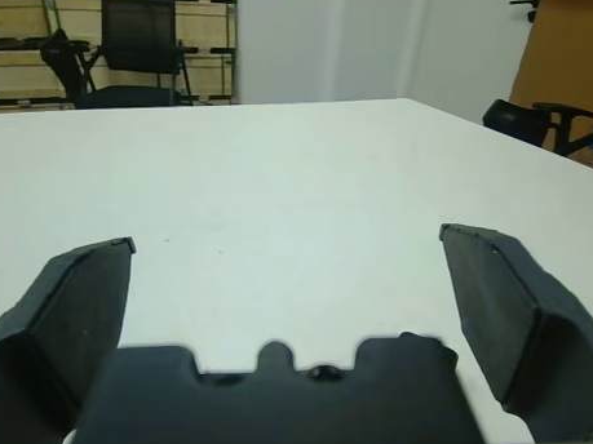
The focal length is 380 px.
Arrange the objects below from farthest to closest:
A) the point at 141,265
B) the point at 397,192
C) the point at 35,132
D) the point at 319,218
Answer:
the point at 35,132, the point at 397,192, the point at 319,218, the point at 141,265

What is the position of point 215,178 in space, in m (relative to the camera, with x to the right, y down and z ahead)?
(-0.080, -0.042, 0.377)

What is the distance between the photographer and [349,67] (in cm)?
268.1

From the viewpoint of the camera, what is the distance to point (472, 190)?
38.8 centimetres

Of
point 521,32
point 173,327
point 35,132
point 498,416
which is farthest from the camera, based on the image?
point 521,32

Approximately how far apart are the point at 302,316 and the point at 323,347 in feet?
0.082

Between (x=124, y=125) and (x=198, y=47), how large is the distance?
7.246ft

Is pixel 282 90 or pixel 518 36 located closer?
pixel 518 36

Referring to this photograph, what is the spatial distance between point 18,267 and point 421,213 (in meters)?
0.303

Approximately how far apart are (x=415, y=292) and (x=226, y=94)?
2623 millimetres

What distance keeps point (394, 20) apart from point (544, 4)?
1107mm

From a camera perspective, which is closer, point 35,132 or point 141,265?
point 141,265

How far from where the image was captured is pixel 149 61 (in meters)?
2.157

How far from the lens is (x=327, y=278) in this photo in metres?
0.246

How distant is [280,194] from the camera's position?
0.354 meters

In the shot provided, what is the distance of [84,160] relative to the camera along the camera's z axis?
0.395 meters

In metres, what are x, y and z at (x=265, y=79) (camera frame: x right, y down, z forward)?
(-0.202, -0.919, 2.570)

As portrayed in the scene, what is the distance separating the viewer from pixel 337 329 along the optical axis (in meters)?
0.205

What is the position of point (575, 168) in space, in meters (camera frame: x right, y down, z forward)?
(0.327, -0.062, 0.463)

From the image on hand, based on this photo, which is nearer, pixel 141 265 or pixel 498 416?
pixel 498 416

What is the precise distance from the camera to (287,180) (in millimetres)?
385

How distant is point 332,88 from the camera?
2714 mm

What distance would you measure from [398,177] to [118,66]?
7.246ft
